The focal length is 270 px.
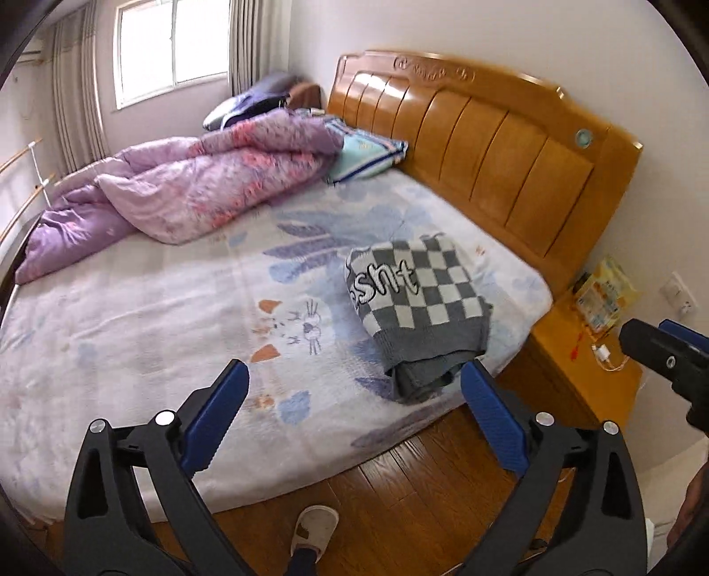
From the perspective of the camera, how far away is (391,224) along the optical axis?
82.0cm

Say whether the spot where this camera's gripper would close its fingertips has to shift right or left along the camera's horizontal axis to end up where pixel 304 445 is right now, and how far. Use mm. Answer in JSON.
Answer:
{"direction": "left", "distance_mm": 82}

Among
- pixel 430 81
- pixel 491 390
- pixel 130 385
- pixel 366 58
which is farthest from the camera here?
pixel 366 58

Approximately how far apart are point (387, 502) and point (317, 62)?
282.5cm

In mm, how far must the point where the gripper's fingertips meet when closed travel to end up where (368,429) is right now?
360

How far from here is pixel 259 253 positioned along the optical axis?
69.4 cm

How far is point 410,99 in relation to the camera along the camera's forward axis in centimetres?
93.8

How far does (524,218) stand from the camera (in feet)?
2.211

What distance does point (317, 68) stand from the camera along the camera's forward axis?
175.3cm

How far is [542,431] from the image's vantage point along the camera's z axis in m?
0.064

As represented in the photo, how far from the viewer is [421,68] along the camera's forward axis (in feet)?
2.763

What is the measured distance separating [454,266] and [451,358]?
22.1 cm

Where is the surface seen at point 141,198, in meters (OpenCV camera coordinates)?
(-0.729, -0.302, 0.679)

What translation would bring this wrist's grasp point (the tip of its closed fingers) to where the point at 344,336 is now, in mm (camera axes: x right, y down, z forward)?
(-20, 66, 409)

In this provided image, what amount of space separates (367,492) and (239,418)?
0.556 metres

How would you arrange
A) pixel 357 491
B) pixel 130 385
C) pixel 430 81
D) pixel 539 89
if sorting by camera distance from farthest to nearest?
pixel 430 81 → pixel 357 491 → pixel 539 89 → pixel 130 385

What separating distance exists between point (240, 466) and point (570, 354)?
794 mm

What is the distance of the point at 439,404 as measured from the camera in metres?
0.471

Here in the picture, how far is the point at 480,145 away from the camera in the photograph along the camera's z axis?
73.6cm

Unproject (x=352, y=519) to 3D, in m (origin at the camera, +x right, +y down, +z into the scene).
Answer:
(-0.008, 0.716, 0.605)

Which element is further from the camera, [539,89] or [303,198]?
[303,198]

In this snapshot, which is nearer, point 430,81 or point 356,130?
point 430,81

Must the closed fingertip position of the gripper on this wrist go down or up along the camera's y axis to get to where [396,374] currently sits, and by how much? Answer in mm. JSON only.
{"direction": "down", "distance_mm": 113}

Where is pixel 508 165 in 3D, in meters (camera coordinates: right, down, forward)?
(0.467, -0.365, 0.669)

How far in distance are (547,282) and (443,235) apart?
36.6 cm

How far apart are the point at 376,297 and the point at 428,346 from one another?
0.433ft

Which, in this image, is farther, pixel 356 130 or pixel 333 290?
pixel 356 130
